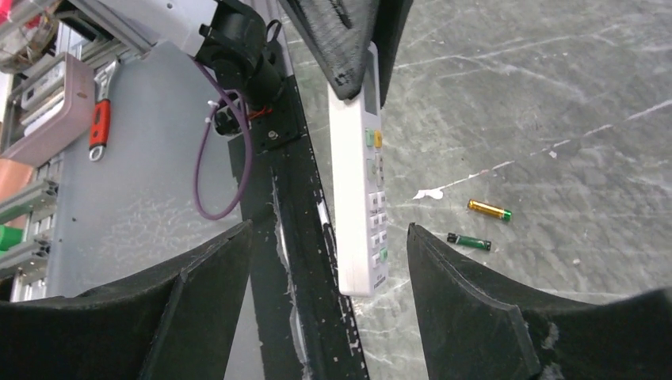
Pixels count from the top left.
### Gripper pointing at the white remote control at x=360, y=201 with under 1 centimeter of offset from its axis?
No

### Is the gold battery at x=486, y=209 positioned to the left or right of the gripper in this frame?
Right, that's it.

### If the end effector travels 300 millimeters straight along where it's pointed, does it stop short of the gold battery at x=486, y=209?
No

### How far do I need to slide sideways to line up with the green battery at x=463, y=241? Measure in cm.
13.0 centimeters right, more or less.

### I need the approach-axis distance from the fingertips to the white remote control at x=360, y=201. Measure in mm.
32 millimeters or so.

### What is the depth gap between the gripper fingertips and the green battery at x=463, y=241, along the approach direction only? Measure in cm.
It's 10.5 centimeters.

